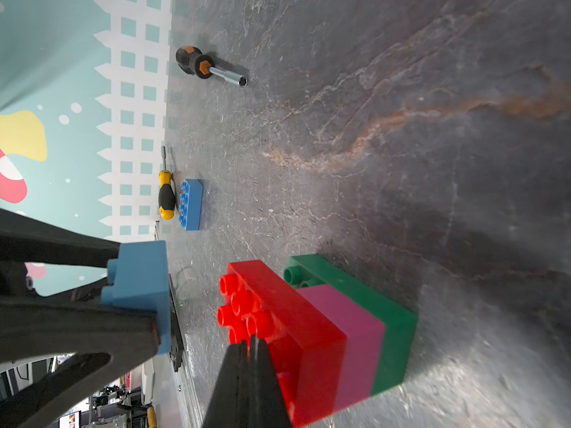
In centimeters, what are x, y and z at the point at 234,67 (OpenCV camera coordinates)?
(-5.4, -14.2, 27.4)

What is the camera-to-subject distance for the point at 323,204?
167 millimetres

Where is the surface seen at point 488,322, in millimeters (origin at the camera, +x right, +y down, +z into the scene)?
(66, 34, 103)

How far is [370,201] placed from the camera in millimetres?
140

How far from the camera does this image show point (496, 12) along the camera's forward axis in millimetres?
99

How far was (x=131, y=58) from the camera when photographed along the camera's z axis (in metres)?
0.576

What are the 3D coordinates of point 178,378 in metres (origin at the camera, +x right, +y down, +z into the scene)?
(-0.213, 0.304, 0.510)

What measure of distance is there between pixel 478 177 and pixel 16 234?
0.562 feet

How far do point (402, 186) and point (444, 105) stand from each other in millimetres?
32

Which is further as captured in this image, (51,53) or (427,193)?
(51,53)

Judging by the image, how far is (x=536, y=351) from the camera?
0.093m

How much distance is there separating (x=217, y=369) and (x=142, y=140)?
569 mm

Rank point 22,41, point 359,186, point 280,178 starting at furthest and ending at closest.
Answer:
1. point 22,41
2. point 280,178
3. point 359,186

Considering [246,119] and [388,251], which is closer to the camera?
[388,251]

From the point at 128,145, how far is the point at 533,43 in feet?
2.440

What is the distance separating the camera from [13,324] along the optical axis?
67 mm

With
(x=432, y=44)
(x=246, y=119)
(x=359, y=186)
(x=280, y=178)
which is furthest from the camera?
(x=246, y=119)

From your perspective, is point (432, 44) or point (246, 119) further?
point (246, 119)

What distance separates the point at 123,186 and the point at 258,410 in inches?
30.08

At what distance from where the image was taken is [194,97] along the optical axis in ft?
1.329

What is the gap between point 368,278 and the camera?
141mm

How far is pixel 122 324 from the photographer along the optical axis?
0.277 feet
